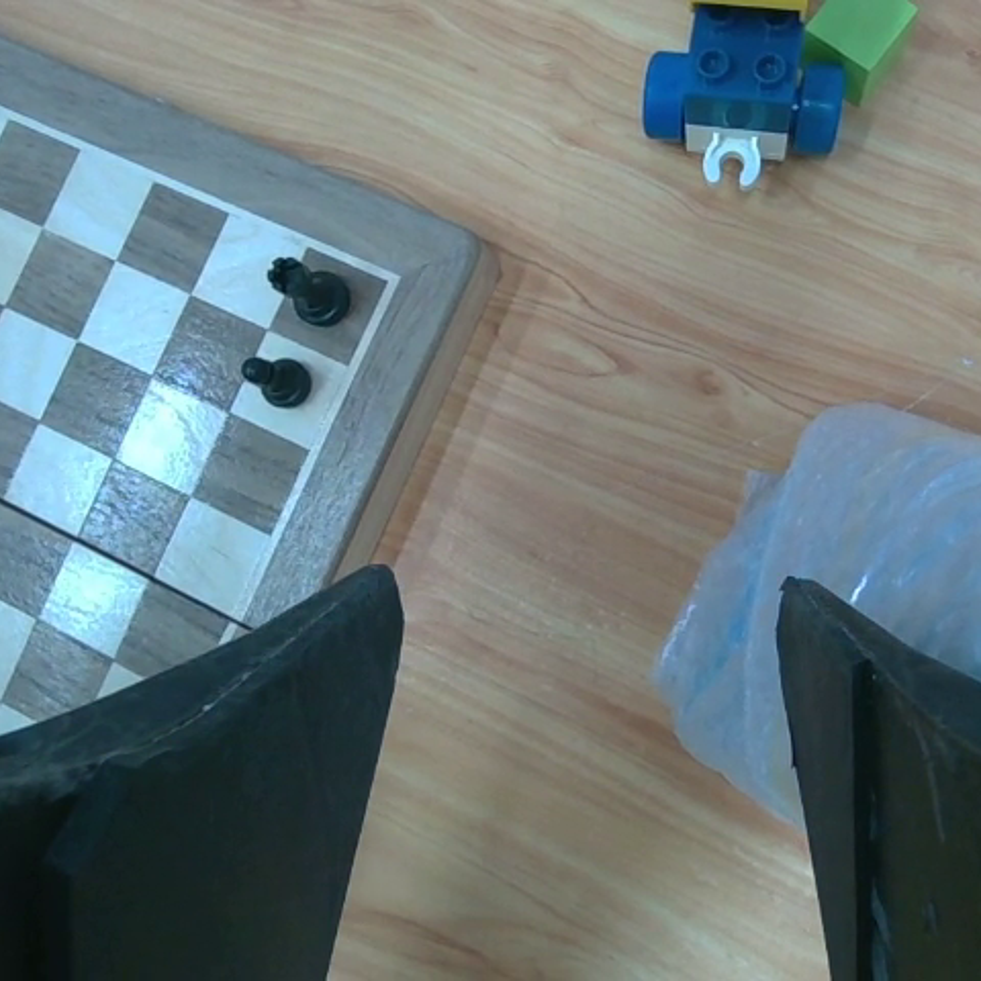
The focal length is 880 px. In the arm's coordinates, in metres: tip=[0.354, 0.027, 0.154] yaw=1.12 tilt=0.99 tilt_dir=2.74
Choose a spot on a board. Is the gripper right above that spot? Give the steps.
Board: at (19, 352)
Going straight down, the gripper lands at: (645, 588)
Error right in the picture ≈ -0.209 m
Error up in the picture ≈ 0.080 m
Picture right, in the arm's axes = (cos(yaw), sin(yaw)) = (cos(1.12), sin(1.12)) = (0.436, 0.900)
Picture up, in the arm's axes = (-sin(yaw), cos(yaw)) = (-0.900, 0.436)
Move = error right × picture right + error up × picture up = -0.209 × (0.436, 0.900) + 0.080 × (-0.900, 0.436) = (-0.163, -0.153) m
Goal = tip + move = (0.354, 0.027) + (-0.163, -0.153) = (0.191, -0.126) m
Distance to move = √((-0.163)² + (-0.153)²) = 0.224 m
Lined up (within 0.02 m)? 0.224 ≥ 0.02, so no
